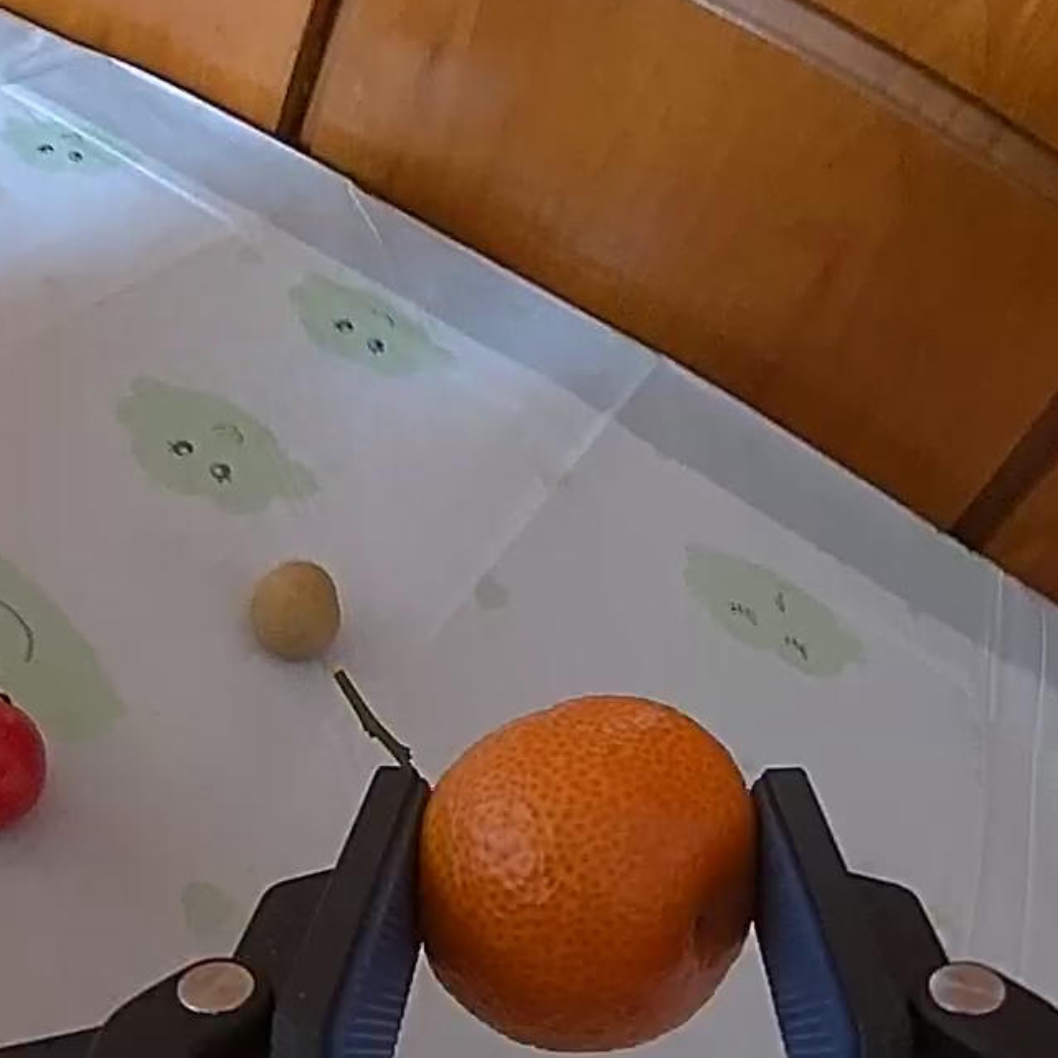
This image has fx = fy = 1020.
(1) Suppose the big orange located at [586, 857] were placed in the small tan fruit located at [292, 604]'s spot. Would it appear smaller in the camera image than it does now?
Solution: Yes
(2) With +z pointing forward from the camera, does the small tan fruit located at [292, 604] have the greater z coordinate compared with the big orange located at [586, 857]?
Solution: Yes
(3) Is it false that the small tan fruit located at [292, 604] sits right of the photo's centre?
Solution: Yes
(4) Using screen coordinates where y increases downward, is the dy needed to move a cursor from the small tan fruit located at [292, 604] to the big orange located at [586, 857] positive or negative?
Solution: Positive
